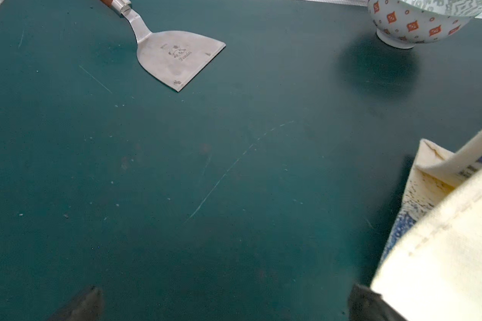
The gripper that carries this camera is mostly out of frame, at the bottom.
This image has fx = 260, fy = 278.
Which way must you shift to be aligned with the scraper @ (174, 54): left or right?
The answer is left.
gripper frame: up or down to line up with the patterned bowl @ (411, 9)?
The gripper should go up.
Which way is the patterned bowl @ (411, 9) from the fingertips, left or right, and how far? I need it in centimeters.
18.8 cm to the right, roughly.
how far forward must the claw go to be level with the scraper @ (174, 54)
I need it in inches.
About 9.0 in along the axis.
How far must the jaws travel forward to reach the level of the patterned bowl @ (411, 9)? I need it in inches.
The patterned bowl @ (411, 9): 9.2 in.
